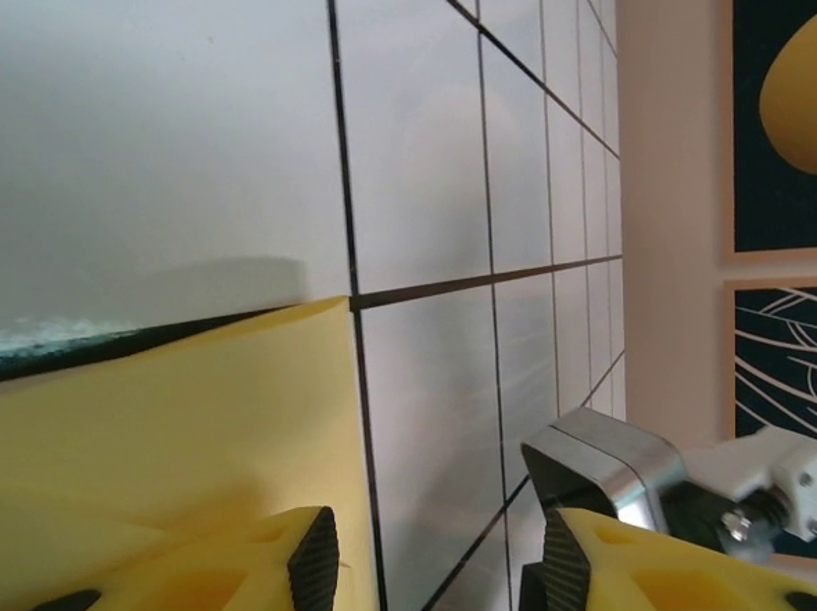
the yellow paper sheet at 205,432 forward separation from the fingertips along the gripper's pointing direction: 0.008 meters
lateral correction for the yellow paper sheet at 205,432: Left
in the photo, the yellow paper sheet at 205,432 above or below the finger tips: Above
